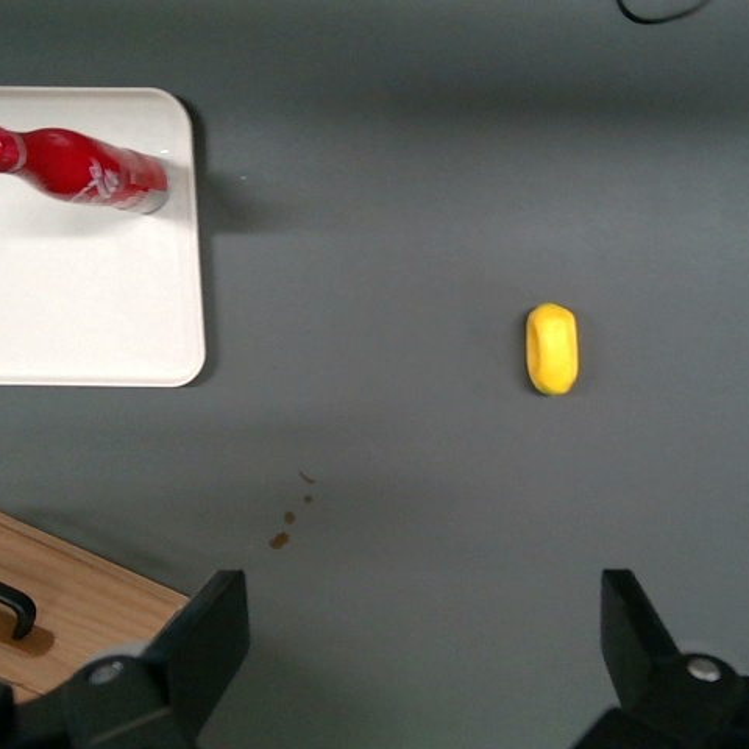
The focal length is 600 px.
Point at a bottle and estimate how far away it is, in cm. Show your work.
Location: (75, 167)
Endpoints: (52, 195), (72, 131)
Size in the image = √((72 - 52)² + (195 - 131)²) = 67 px
True size ≈ 4.8 cm
Depth = focal length · true size / size in the image = 600 · 4.8 / 67 = 43.0 cm
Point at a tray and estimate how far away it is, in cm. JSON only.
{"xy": [70, 295], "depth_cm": 55.7}
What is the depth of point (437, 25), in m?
0.515
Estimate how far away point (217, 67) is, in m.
0.522
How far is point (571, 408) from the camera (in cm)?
57.3
